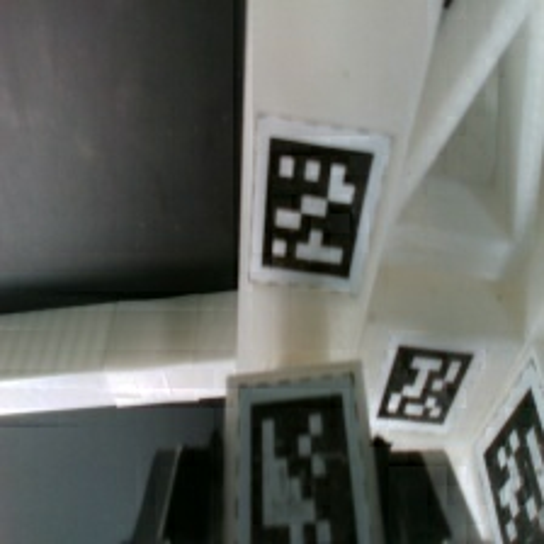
How far away from the viewer does the point at <166, 280> sit?
(a) 0.674 m
(b) 0.142 m
(c) 0.401 m
(d) 0.238 m
d

Please report the distance between the lens and the point at <508, 59>.
(a) 0.051 m
(b) 0.084 m
b

Does the camera see the point at <105, 501> at a greater distance than the point at <103, 159>?
(a) Yes
(b) No
a

Estimate the real-world distance between the point at <333, 360> and the point at <508, 59>.
(a) 0.102 m
(b) 0.055 m
b

Camera-to-point at <355, 324> range?
(a) 0.199 m
(b) 0.094 m
(c) 0.044 m
b

how far is the point at <105, 501> from the point at <297, 304> in real life
(a) 0.578 m
(b) 0.188 m
(c) 0.329 m
c

